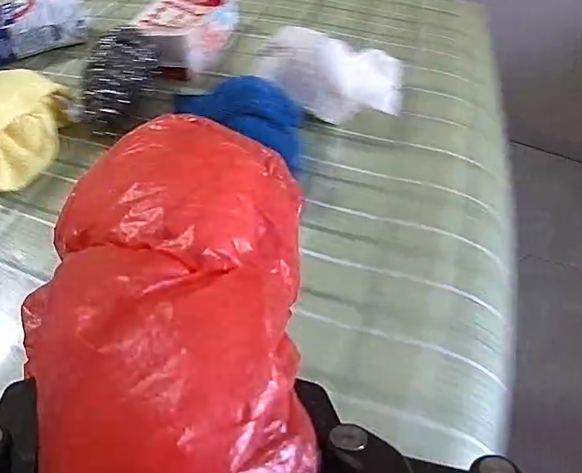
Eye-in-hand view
(1) how far away is the red plastic bag at pixel (180, 351) from the camera in this shot
Reply in plain English. Not visible? Then just say "null".
Solution: The depth of the red plastic bag at pixel (180, 351) is 0.081 m.
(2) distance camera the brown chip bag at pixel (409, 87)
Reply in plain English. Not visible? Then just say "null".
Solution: null
(3) Figure out whether the spot at (435, 458) or the spot at (580, 255) is nearer the camera. Reply in plain English.
Solution: When the spot at (580, 255) and the spot at (435, 458) are compared by distance to the camera, the closer is the spot at (435, 458).
(4) Less than 0.03 m from the camera: is that where the spot at (121, 405) is? Write 1 for yes and 0 for no.
Solution: 0
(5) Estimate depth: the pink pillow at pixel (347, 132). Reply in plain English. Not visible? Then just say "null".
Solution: null
